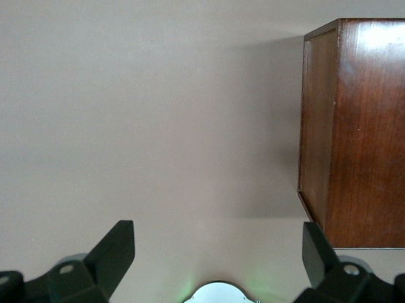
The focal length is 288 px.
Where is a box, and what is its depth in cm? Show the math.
Location: (388, 126)
Endpoints: (384, 19), (384, 247)
Apparent size = 247 - 19 = 228 px
Actual size ≈ 33.8 cm
Distance = focal length × actual size / apparent size = 288 × 33.8 / 228 = 42.7 cm
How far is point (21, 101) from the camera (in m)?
0.613
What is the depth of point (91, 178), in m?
0.648
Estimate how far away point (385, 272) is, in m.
0.692
